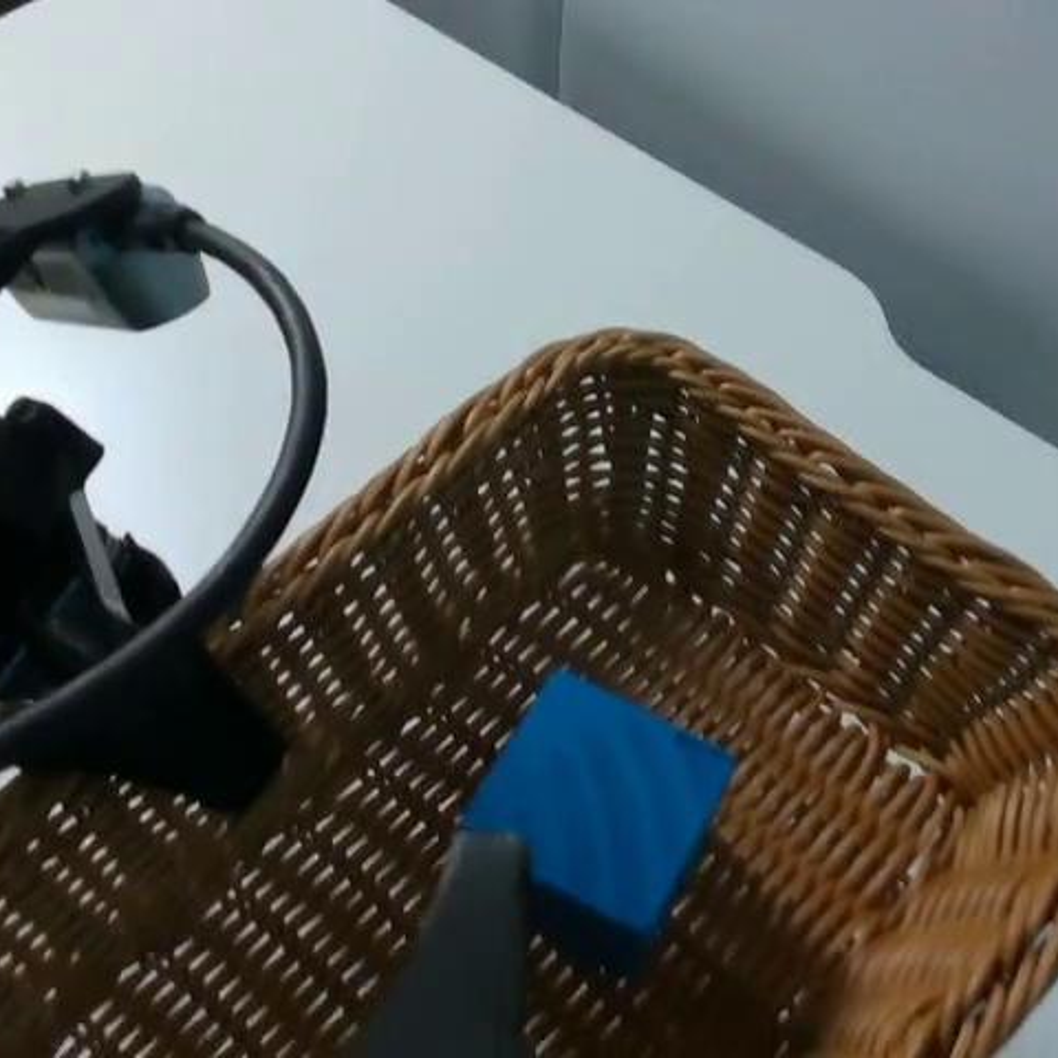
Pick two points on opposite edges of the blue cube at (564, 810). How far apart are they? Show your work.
Actual size ≈ 4.9 cm
Opposite edges: (490, 774), (687, 872)
Apparent size = √((687 - 490)² + (872 - 774)²) = 220 px
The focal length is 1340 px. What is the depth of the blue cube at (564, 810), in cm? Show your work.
Depth = focal length × actual size / apparent size = 1340 × 4.9 / 220 = 29.8 cm
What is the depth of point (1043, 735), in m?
0.37
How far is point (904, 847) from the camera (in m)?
0.41
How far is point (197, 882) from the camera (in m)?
0.40
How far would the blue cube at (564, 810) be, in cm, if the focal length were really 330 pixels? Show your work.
Depth = focal length × actual size / apparent size = 330 × 4.9 / 220 = 7.4 cm
